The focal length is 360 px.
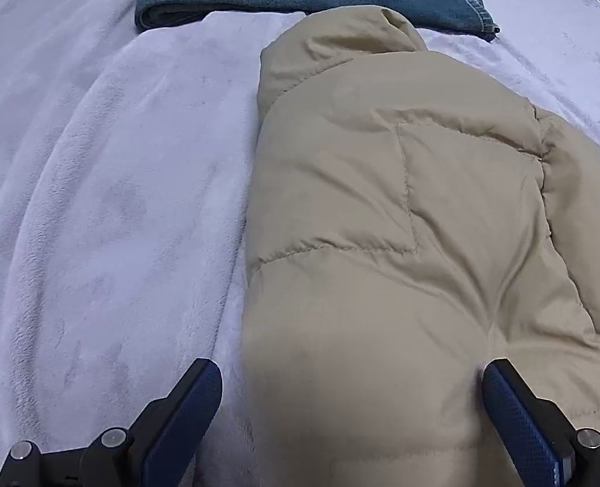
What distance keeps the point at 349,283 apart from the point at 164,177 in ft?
0.529

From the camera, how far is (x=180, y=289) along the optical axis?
198 mm

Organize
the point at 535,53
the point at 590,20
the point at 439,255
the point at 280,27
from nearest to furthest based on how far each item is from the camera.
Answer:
the point at 439,255 < the point at 280,27 < the point at 535,53 < the point at 590,20

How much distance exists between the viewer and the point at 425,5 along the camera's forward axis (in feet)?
1.136

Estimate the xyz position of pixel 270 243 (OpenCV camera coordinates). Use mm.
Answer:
(-11, 0, 141)

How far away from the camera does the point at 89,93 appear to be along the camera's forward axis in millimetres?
233

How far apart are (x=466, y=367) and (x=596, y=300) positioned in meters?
0.065

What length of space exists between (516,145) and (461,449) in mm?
119

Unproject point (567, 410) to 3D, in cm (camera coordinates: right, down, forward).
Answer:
(9.1, 5.8, 9.2)

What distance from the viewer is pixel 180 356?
182 millimetres

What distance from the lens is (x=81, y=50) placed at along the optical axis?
0.262 m

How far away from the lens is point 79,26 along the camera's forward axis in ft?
0.902

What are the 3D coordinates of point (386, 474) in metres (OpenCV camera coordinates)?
(0.024, 0.069, 0.091)

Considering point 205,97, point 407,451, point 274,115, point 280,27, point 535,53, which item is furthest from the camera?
point 535,53

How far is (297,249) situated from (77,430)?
158 millimetres

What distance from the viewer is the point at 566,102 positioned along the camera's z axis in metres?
0.335

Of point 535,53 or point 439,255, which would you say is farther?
point 535,53

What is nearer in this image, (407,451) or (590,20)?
(407,451)

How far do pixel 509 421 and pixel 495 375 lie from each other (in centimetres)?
1.6

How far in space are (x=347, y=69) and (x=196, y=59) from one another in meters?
0.175

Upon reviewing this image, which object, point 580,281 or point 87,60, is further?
point 87,60

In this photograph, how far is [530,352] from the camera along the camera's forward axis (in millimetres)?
101

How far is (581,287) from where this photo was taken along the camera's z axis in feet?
0.356
